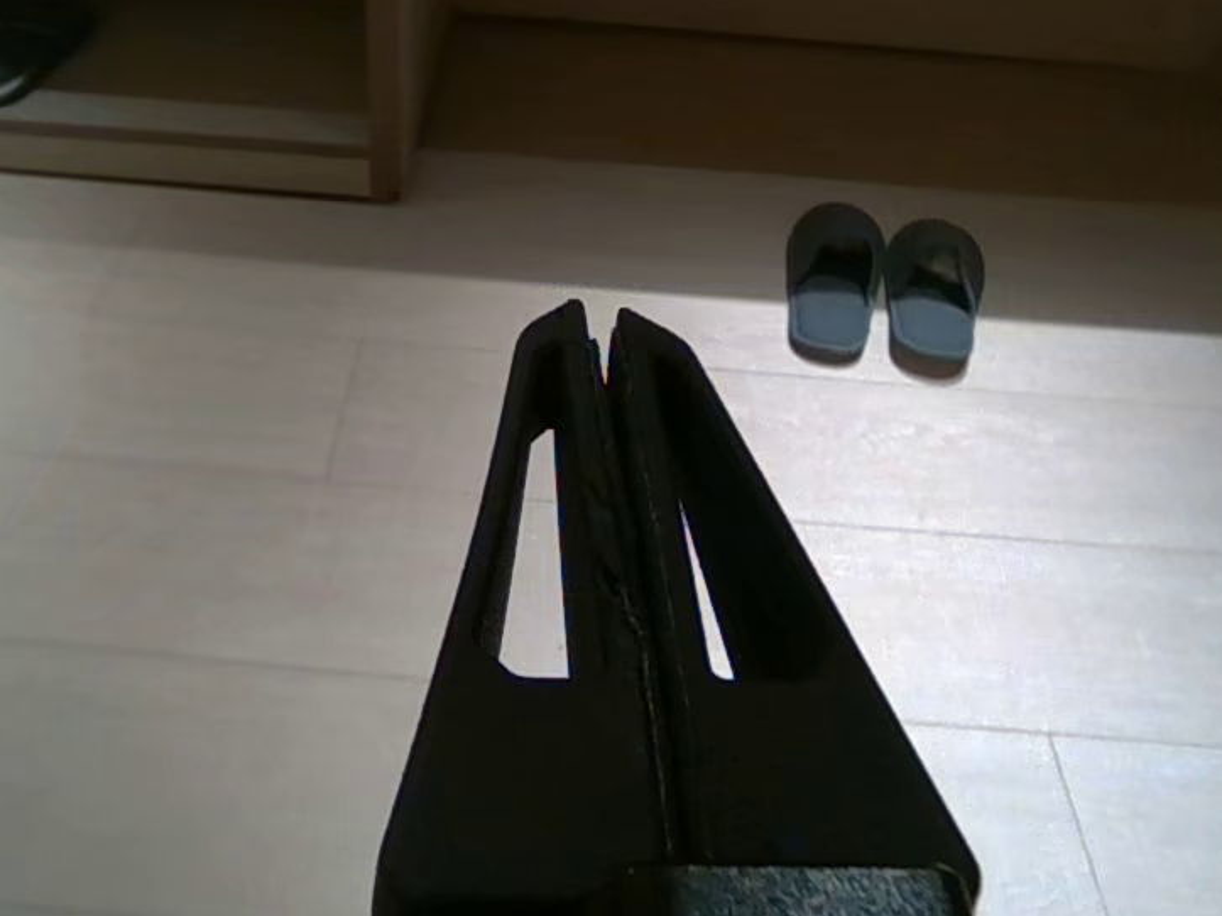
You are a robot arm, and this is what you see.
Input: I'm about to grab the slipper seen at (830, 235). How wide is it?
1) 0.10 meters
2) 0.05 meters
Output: 1
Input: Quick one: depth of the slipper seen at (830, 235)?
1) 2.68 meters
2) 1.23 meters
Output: 2
